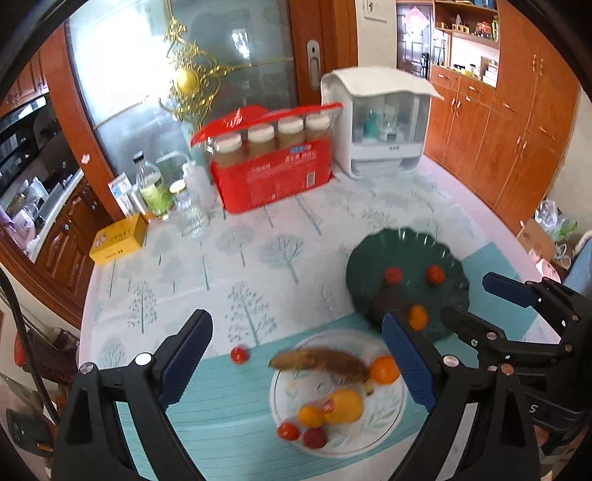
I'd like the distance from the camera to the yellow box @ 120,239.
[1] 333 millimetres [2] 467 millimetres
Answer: 2
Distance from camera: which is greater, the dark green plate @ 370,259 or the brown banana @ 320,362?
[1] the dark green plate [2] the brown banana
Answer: 1
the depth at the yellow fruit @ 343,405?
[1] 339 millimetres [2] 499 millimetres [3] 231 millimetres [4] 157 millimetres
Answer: 3
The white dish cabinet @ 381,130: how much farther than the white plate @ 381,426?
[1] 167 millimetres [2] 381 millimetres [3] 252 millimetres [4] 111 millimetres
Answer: 3
